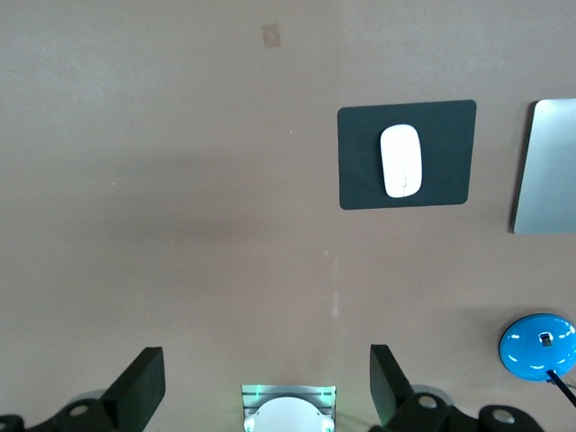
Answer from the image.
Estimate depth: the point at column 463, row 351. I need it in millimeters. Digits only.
662
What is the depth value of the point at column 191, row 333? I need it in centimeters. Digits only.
67.2
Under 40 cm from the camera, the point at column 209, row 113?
No
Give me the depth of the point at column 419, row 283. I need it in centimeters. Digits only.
61.8
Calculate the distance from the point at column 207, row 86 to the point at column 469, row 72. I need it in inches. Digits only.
15.1
